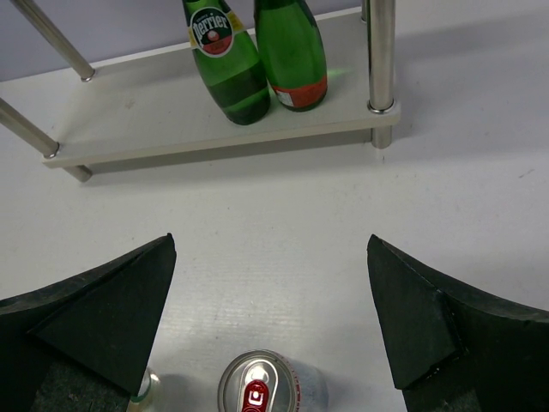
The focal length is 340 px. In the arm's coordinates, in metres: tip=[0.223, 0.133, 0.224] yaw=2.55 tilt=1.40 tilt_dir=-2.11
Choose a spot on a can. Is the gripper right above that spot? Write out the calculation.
Can: at (260, 391)
Going straight down, the gripper lands at: (339, 328)
Offset right in the picture ~ -0.033 m
Offset up in the picture ~ -0.056 m
Picture right, in the arm's axes = (cos(yaw), sin(yaw)) = (cos(2.55), sin(2.55)) = (-0.830, 0.558)
Picture up, in the arm's axes = (-sin(yaw), cos(yaw)) = (-0.558, -0.830)
Move = offset right * picture right + offset up * picture up = -0.033 * (-0.830, 0.558) + (-0.056) * (-0.558, -0.830) = (0.059, 0.028) m
Target = tip + move = (0.223, 0.133) + (0.059, 0.028) = (0.282, 0.161) m
Distance to move = sqrt(0.059**2 + 0.028**2) = 0.065 m
Lined up (within 0.02 m)? 0.065 >= 0.02, so no
